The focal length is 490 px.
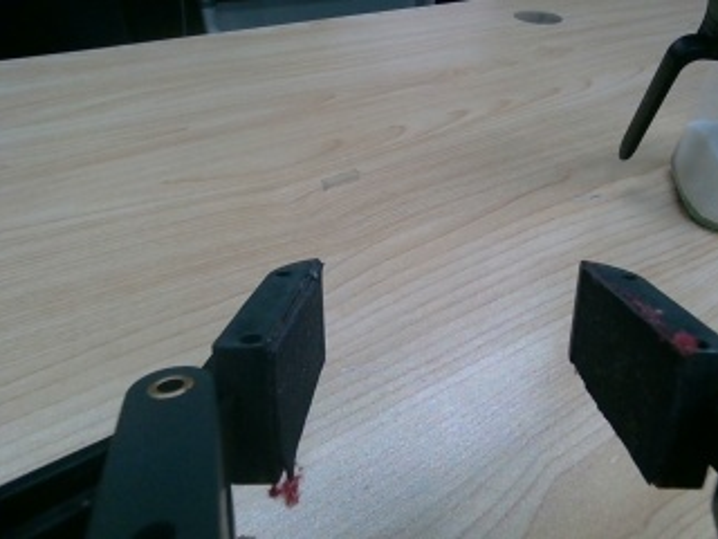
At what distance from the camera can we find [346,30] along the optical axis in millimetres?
446

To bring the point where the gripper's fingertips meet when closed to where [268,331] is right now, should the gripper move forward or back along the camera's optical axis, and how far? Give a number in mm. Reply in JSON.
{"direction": "back", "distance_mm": 37}

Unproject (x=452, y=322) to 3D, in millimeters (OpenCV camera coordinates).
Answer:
(35, 20, 180)

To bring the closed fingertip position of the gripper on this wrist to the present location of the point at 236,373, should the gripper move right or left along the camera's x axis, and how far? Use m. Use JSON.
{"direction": "left", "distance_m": 0.037}

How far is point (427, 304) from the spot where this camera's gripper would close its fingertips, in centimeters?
7.5

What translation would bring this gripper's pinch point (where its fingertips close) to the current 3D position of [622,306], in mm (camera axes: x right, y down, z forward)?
(25, -1, -33)

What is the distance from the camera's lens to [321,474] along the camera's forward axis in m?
0.139

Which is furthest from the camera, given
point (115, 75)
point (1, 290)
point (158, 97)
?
point (115, 75)

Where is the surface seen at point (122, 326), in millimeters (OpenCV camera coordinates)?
(-85, 21, 184)

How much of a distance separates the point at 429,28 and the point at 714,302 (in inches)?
14.63

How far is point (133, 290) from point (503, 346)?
143 mm

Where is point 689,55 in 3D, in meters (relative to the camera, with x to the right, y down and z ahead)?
(0.140, -0.091, 0.193)

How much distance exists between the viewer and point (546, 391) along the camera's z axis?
15.5 cm

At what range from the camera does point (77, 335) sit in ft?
0.598

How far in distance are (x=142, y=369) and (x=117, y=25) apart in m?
1.393

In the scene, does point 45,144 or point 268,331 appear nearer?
point 268,331

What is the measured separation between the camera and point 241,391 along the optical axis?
72 mm

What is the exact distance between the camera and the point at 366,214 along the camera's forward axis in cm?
23.3

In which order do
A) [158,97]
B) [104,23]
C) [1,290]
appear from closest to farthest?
[1,290] < [158,97] < [104,23]

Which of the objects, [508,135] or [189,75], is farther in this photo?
[189,75]

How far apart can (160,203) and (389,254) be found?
11.7 cm

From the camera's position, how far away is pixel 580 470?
13.6 cm

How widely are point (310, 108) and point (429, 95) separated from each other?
84 mm

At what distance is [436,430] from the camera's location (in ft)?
0.485

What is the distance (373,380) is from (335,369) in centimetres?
1.4

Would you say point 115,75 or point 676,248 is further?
point 115,75

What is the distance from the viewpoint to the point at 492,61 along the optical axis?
38.7 cm
